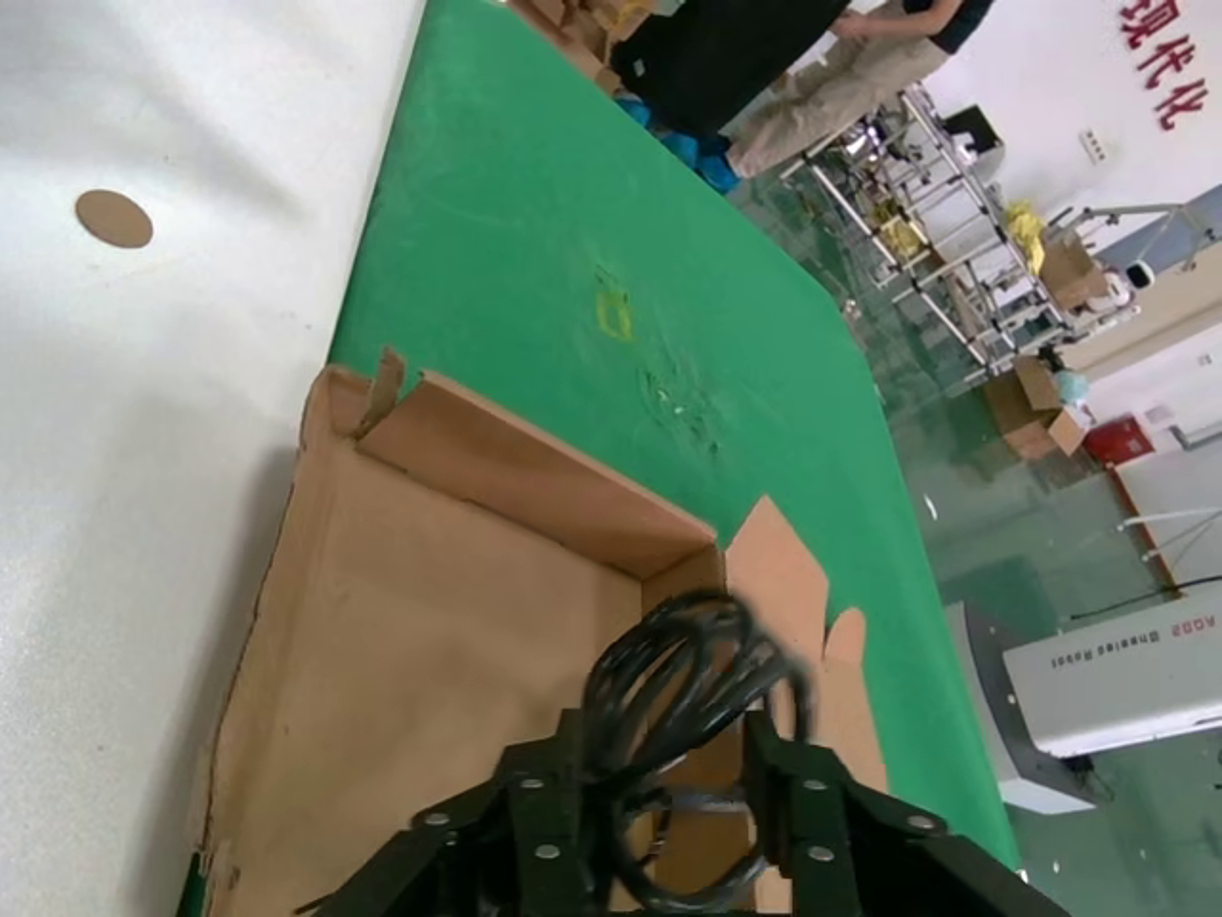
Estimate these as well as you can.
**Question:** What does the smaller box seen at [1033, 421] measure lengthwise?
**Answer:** 0.59 m

